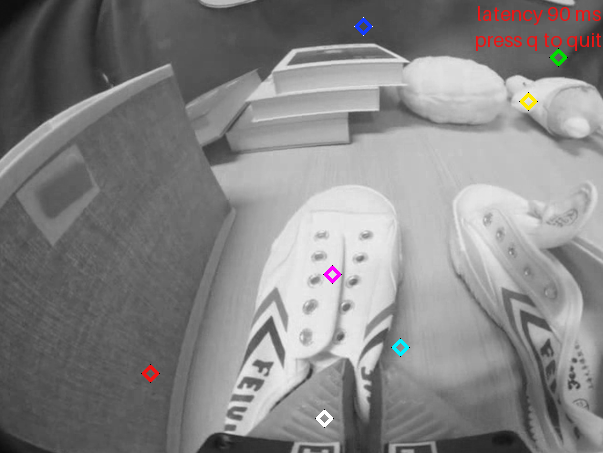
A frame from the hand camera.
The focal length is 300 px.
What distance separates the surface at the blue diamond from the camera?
approximately 61.2 cm

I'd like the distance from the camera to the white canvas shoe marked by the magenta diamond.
approximately 15.6 cm

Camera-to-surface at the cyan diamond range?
approximately 16.1 cm

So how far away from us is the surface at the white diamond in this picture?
approximately 8.6 cm

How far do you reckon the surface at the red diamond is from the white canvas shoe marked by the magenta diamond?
approximately 13.3 cm

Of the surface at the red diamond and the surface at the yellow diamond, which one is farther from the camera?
the surface at the yellow diamond

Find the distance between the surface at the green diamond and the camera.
approximately 45.8 cm

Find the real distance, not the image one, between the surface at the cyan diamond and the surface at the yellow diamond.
approximately 46.8 cm

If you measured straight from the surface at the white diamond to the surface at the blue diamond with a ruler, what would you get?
approximately 87.6 cm

